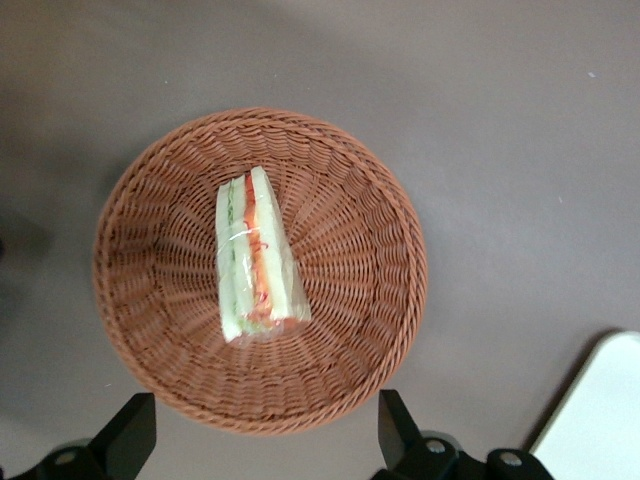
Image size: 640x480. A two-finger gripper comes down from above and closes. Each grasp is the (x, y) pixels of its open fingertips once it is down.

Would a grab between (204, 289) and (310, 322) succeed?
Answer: Yes

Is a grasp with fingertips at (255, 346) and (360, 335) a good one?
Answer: No

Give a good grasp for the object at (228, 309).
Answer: [[217, 311], [297, 274]]

